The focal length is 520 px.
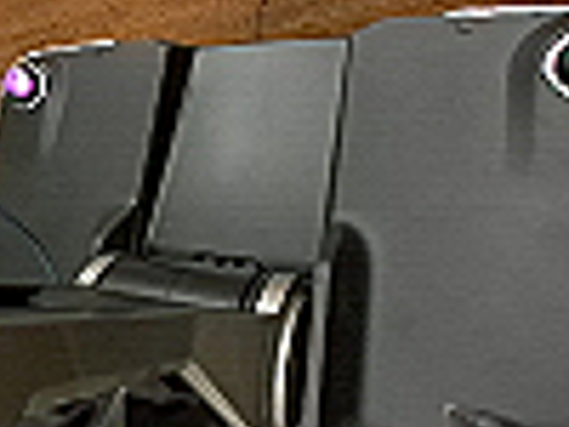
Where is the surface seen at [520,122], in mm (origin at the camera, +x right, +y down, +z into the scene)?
(180, -71, 423)

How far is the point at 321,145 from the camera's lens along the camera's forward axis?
49.4 cm

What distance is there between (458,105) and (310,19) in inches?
8.30

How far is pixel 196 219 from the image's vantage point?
0.508 metres

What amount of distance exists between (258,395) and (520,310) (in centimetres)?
20.6

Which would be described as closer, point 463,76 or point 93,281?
point 93,281

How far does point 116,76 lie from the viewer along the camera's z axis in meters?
0.541

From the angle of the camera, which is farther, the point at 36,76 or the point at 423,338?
the point at 36,76

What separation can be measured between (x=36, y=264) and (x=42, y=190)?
0.081 meters

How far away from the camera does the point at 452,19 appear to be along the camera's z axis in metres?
0.453

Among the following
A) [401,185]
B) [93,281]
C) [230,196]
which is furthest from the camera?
[230,196]

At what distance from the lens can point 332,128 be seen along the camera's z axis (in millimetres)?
494

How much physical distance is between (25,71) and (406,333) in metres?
0.483

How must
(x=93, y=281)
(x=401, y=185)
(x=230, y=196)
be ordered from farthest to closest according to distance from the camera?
(x=230, y=196) > (x=401, y=185) > (x=93, y=281)

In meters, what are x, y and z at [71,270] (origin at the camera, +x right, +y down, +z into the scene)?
(-0.217, 0.058, 0.503)

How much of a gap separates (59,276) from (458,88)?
41.2 centimetres

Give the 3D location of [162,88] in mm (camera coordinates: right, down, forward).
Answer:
(-129, -133, 528)

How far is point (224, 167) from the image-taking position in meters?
0.520

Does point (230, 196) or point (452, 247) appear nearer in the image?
point (452, 247)

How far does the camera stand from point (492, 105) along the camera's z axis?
43.0cm

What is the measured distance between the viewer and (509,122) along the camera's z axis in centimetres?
42.5

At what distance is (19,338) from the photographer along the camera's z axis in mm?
163

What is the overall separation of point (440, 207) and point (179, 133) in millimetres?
273
